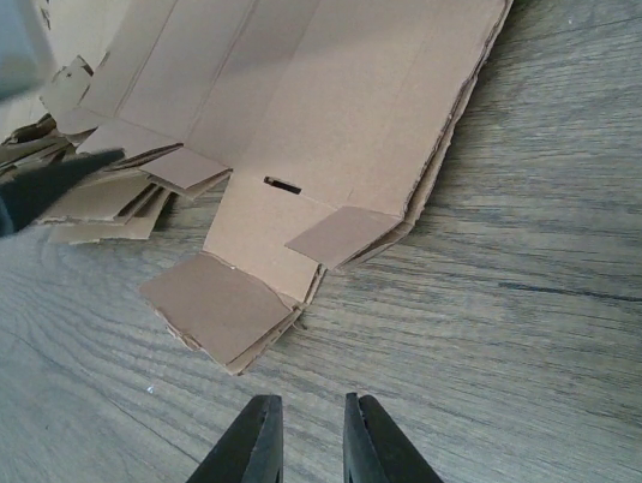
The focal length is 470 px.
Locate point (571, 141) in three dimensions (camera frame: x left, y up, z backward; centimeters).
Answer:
(-9.9, 4.0, -18.8)

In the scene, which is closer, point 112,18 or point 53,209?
point 53,209

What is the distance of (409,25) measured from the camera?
0.257m

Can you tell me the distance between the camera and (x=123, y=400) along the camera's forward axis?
0.315 metres

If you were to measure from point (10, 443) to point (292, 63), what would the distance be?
1.309 ft

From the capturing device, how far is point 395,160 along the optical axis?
0.723ft

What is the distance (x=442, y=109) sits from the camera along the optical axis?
0.683 ft

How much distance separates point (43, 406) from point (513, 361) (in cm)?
37.9

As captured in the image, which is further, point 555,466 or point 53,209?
point 53,209

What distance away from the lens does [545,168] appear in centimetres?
19.2

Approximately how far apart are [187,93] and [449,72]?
19.3cm

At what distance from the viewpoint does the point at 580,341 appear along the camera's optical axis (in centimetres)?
16.5

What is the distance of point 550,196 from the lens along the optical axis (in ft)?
0.613

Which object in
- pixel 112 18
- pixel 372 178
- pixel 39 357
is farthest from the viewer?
pixel 112 18

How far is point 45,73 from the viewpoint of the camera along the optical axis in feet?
0.440

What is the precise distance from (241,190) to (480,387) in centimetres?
17.5

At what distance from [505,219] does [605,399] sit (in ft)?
0.247

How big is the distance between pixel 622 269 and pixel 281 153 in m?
0.180

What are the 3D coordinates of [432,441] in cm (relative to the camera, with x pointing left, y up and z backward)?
(-4.4, -7.9, -18.4)

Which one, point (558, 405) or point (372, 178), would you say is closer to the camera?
point (558, 405)

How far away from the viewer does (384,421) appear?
78mm

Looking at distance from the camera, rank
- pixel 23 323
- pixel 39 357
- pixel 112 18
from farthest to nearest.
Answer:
pixel 112 18 > pixel 23 323 > pixel 39 357

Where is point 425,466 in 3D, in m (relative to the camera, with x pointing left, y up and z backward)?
(-0.014, -0.031, -0.064)
